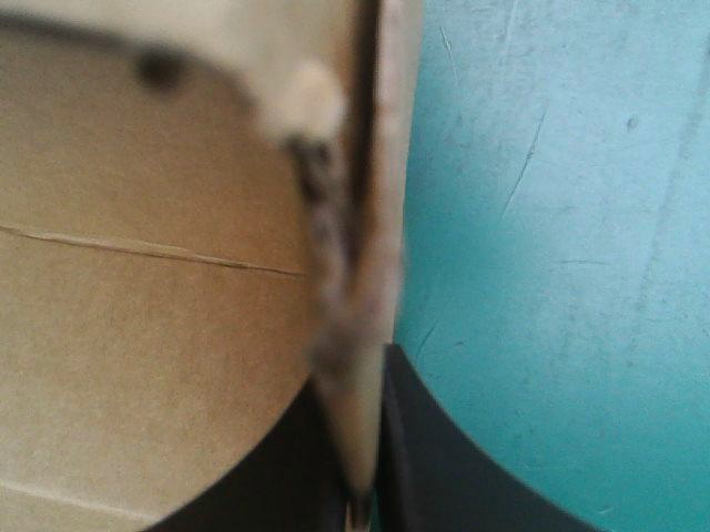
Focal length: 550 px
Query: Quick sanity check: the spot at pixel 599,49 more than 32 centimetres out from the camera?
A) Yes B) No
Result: B)
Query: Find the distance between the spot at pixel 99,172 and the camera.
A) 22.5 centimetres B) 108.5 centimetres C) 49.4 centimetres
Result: A)
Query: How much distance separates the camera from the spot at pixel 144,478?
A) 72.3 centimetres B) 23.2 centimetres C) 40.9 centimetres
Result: B)
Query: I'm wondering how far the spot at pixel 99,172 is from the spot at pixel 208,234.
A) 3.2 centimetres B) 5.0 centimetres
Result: B)
